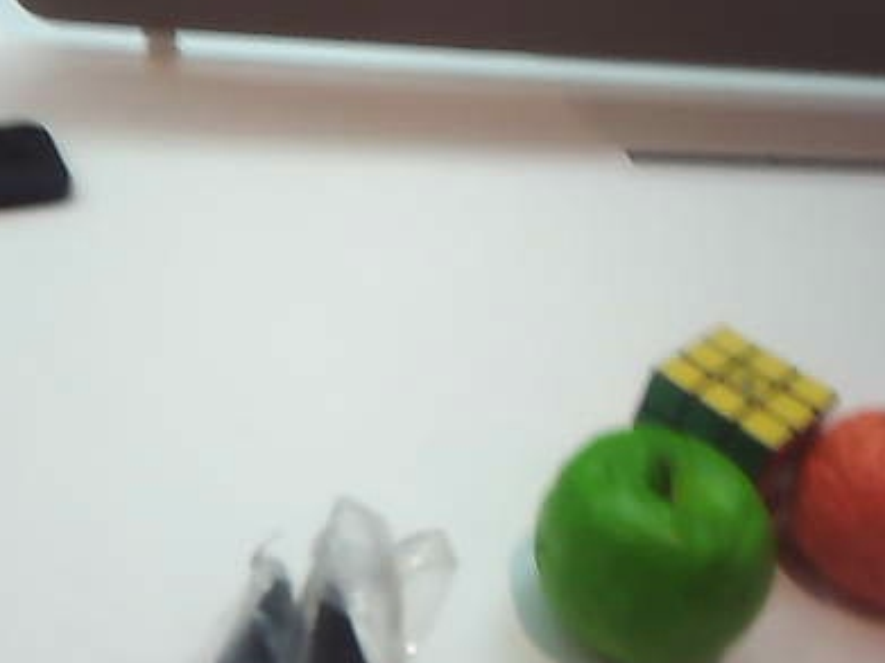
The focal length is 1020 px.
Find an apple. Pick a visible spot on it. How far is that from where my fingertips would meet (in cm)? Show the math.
Where the fingertips would meet: pixel (299, 626), depth ≈ 9.5 cm
Apple: pixel (655, 530), depth ≈ 32.9 cm
Forward = object depth - fingertip depth = 32.9 - 9.5 = 23.4 cm
Right of the fingertips ≈ 9.1 cm
Down from the fingertips ≈ 6.3 cm
Distance = √(forward² + right² + down²) = √(23.4² + 9.1² + 6.3²) = 25.9 cm
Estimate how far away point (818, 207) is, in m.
0.699
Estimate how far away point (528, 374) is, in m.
0.496
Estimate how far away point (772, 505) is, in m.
0.424
